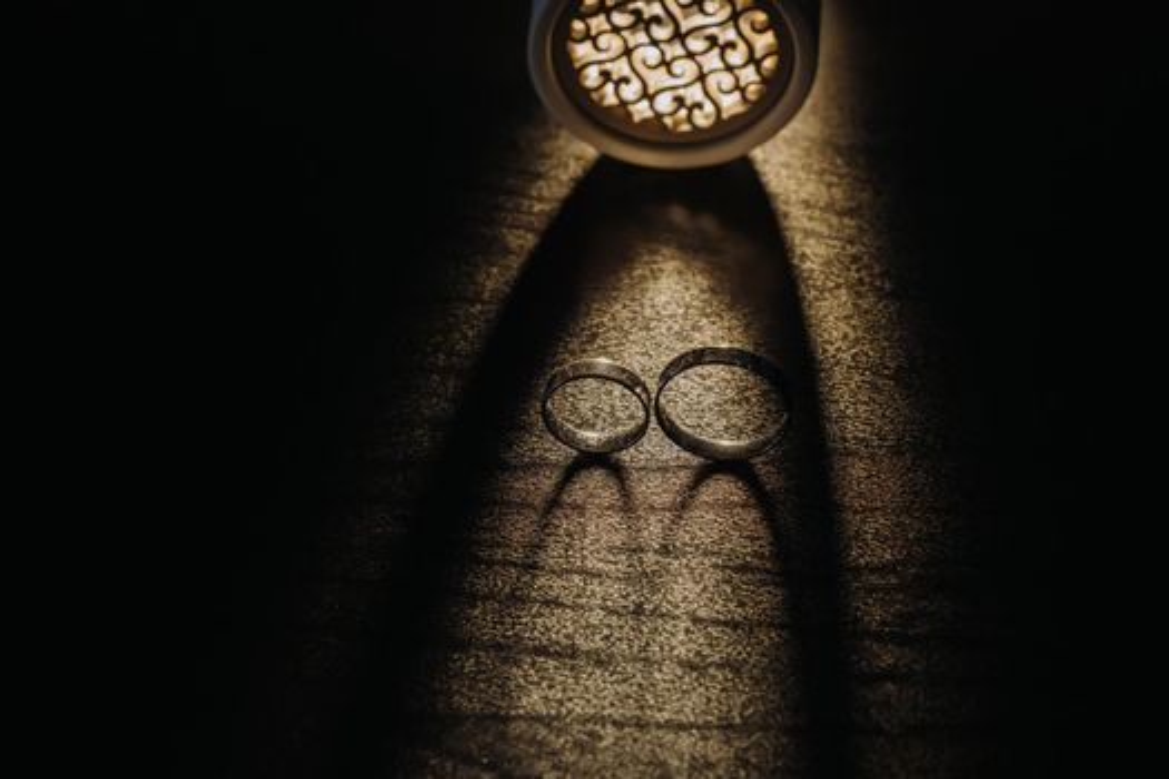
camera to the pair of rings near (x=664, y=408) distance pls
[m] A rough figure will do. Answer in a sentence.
The z-distance from the camera to the pair of rings near (x=664, y=408) is 0.28 meters.
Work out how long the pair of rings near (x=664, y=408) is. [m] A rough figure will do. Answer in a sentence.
The length of the pair of rings near (x=664, y=408) is about 0.04 meters.
